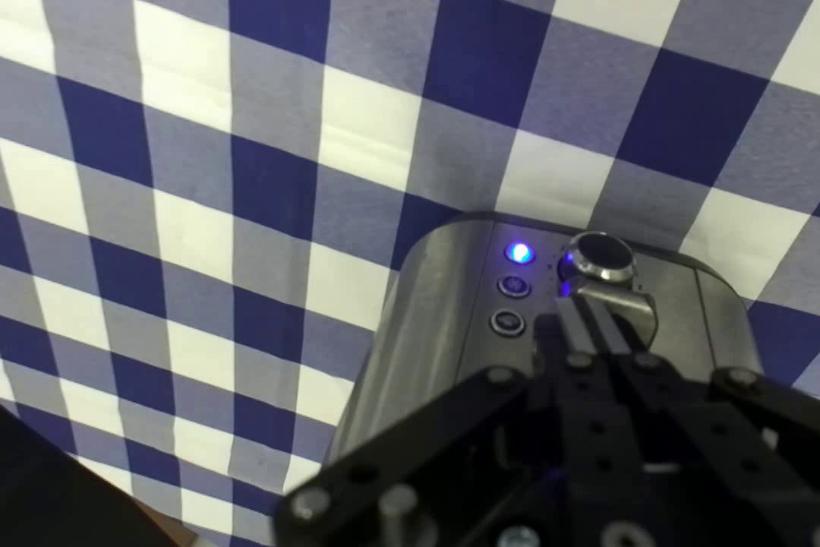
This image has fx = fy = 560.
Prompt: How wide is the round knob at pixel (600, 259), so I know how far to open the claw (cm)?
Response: around 2.3cm

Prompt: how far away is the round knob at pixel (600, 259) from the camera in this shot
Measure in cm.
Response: around 19.1cm

